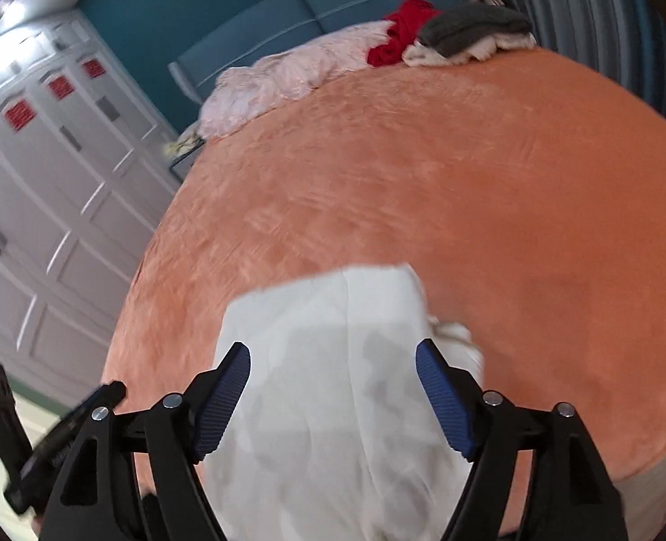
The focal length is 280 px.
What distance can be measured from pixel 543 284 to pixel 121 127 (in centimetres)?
225.1

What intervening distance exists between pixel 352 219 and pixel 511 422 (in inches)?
16.57

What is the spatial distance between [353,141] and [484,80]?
1.492 feet

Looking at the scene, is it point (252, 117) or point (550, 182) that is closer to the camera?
point (550, 182)

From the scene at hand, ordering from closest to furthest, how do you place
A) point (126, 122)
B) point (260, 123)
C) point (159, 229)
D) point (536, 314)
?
point (536, 314)
point (159, 229)
point (260, 123)
point (126, 122)

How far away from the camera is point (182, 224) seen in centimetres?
80.5

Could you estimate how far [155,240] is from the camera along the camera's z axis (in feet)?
2.795

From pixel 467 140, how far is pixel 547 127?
0.193 m

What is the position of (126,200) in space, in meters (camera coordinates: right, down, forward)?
(-1.292, -0.438, 1.344)

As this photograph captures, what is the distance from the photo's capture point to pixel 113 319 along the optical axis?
1.110 meters

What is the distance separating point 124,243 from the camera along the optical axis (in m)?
1.285

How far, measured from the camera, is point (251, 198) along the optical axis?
2.223ft

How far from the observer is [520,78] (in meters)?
0.514

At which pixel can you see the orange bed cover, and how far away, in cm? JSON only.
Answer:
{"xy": [489, 192], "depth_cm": 36.5}

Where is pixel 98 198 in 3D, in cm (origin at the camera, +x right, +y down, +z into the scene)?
(-135.2, -41.0, 113.2)

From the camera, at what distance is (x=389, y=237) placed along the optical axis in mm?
403

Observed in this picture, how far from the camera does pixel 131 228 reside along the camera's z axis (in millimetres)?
1355

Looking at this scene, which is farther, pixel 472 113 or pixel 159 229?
pixel 159 229

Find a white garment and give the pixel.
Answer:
(326, 404)
